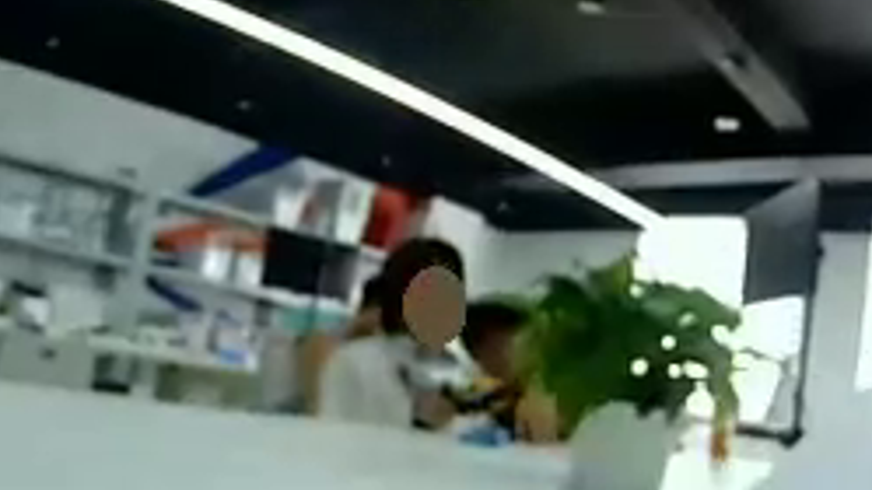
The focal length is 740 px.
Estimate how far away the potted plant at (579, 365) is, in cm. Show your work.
Actual span ≈ 23.3 cm
Opposite edges: (522, 340), (685, 412)
Span in pixels = sqrt((685 - 522)^2 + (412 - 340)^2) = 178 px
Depth = focal length * actual span / span in pixels = 740 * 23.3 / 178 = 96.9 cm
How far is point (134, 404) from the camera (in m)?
1.093
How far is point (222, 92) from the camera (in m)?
5.351
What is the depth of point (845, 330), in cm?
522.0
